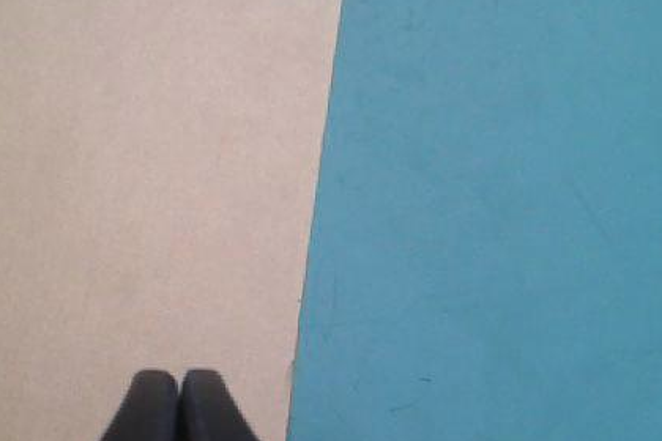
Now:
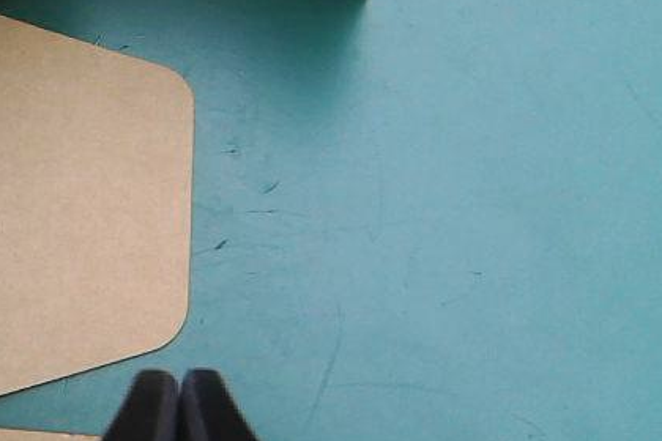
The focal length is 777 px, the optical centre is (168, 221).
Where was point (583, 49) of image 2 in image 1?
[541, 157]
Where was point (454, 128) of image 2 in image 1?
[412, 228]
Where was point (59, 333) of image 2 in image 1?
[0, 422]
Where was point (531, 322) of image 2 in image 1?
[478, 432]
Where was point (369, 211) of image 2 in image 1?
[325, 309]
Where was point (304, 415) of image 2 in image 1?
out of view
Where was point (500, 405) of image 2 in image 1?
out of view
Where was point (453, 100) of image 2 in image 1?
[412, 199]
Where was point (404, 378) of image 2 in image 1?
out of view
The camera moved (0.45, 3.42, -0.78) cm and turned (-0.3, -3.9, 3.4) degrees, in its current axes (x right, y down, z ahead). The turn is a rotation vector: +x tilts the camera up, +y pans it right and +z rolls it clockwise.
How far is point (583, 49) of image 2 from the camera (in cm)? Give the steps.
In image 1: (541, 157)
Lens distortion: small
With the camera's turn undone = (541, 157) rotated by (0.3, 3.9, -3.4) degrees = (604, 126)
Shift in y = 126 - 49 = 77 px
Pixels from centre = 126 - 221 = -95 px
Depth = (focal length * move down - pixels from centre * move ahead) / shift = (777 * 3.42 - (-95) * (-0.78)) / 77 = (2657.34 - 74.1) / 77 = 2583.24 / 77 = 33.5 cm
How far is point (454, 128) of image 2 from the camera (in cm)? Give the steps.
In image 1: (412, 228)
Lens distortion: small
With the camera's turn undone = (412, 228) rotated by (0.3, 3.9, -3.4) degrees = (471, 208)
Shift in y = 208 - 128 = 80 px
Pixels from centre = 208 - 221 = -13 px
Depth = (focal length * move down - pixels from centre * move ahead) / shift = (777 * 3.42 - (-13) * (-0.78)) / 80 = (2657.34 - 10.14) / 80 = 2647.2 / 80 = 33.1 cm
